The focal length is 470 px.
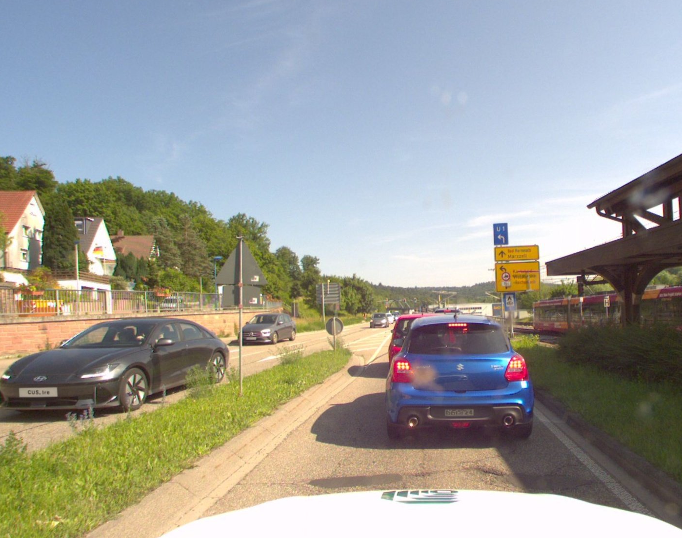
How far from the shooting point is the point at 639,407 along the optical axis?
5228 mm

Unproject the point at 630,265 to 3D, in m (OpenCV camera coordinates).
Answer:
(7.71, -0.10, 11.60)

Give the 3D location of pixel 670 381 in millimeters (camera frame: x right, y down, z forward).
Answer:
(5309, 1772, 6767)

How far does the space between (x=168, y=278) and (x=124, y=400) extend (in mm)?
65246

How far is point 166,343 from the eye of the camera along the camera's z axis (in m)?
9.08

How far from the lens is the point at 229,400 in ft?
24.2

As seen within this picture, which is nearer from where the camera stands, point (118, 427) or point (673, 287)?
point (118, 427)

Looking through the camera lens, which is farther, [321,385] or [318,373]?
[318,373]

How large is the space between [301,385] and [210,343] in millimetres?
2795

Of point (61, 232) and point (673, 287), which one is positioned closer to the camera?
point (673, 287)

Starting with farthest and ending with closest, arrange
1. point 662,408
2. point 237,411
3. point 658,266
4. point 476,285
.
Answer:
point 476,285, point 658,266, point 237,411, point 662,408

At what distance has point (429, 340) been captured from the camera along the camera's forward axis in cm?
539

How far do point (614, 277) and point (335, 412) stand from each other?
9150mm

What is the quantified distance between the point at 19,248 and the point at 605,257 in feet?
202

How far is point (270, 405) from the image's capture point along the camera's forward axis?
23.2 feet

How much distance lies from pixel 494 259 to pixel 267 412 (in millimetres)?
14315

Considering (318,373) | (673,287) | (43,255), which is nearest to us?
(318,373)

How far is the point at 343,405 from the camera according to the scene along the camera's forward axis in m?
7.68

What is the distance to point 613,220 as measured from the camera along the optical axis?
39.3 feet

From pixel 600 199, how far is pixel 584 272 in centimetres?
284

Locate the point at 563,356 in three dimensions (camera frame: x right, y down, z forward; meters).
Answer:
(5.58, 2.15, 10.97)

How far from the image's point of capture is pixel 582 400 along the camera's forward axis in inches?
233

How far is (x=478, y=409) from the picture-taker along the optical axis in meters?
4.97
